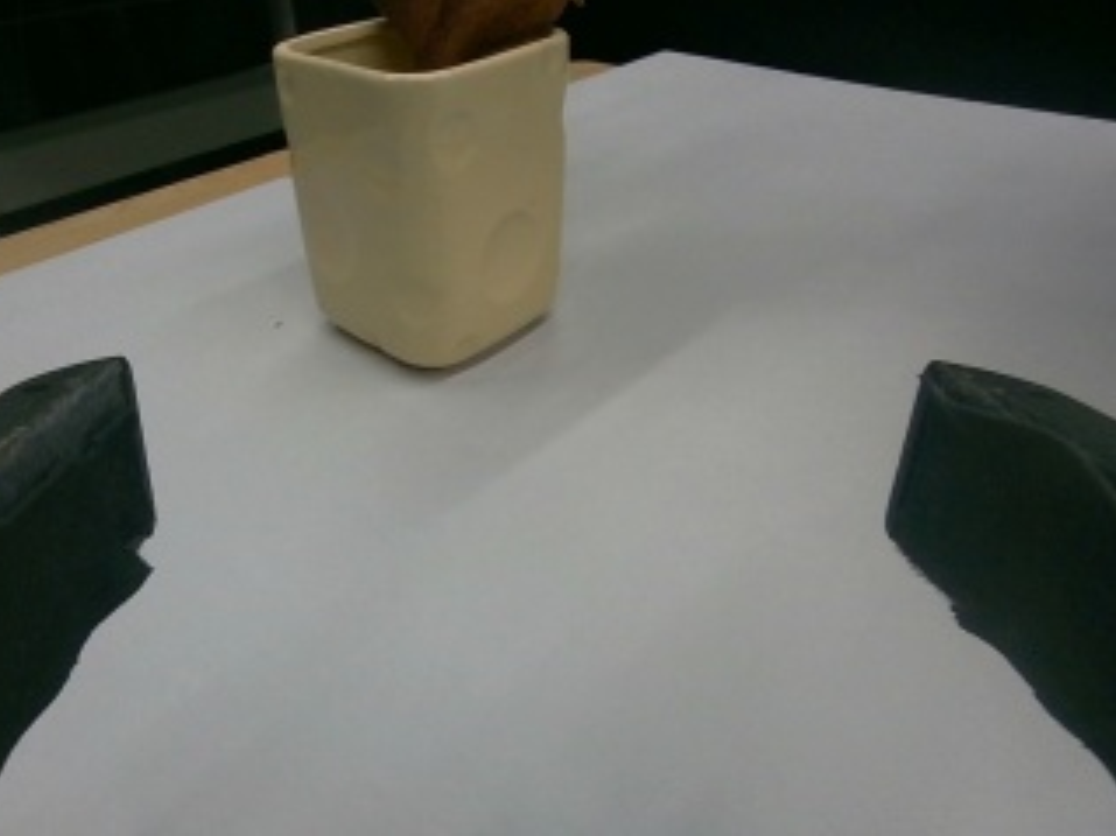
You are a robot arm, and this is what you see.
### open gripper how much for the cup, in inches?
Approx. 3.8 inches.

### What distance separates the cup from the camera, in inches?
Approx. 9.5 inches.

